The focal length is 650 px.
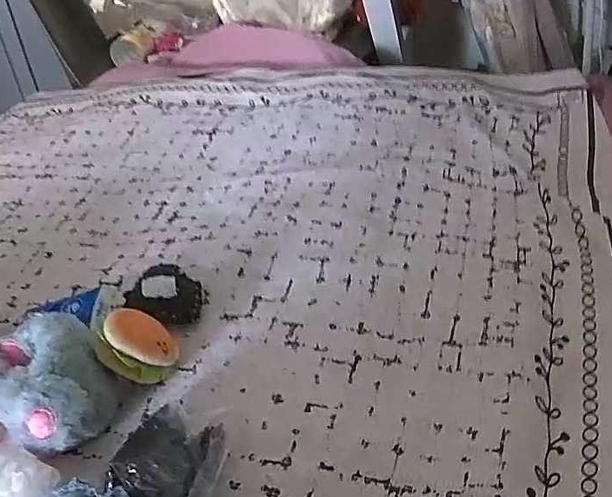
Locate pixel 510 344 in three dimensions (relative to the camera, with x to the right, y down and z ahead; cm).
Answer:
(13.4, 5.8, 40.5)

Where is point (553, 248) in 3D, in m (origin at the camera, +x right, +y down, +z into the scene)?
(0.193, -0.005, 0.481)

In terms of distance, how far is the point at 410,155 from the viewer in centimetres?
59.7

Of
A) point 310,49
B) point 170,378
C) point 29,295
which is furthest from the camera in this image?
point 310,49

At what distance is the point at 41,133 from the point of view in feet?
2.52

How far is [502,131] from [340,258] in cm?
24.9

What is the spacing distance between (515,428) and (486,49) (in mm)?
843

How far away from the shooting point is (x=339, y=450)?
35.7 centimetres

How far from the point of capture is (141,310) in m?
0.45

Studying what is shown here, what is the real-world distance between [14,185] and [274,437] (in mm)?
478

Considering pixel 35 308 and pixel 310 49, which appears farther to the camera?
pixel 310 49

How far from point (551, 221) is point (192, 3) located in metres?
0.73

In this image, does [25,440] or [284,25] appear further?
[284,25]

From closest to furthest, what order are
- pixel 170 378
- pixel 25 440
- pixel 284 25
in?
pixel 25 440
pixel 170 378
pixel 284 25

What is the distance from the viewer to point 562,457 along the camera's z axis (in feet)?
1.13

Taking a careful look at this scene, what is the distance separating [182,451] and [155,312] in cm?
14.3

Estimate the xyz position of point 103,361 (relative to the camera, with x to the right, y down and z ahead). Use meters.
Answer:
(-0.124, 0.069, 0.382)

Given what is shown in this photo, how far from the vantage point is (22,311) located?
50.5 cm

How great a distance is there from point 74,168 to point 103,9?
0.43m

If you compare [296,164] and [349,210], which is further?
[296,164]

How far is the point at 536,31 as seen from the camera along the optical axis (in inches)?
39.10

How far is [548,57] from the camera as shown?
1.01 metres

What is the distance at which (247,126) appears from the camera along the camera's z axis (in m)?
0.71
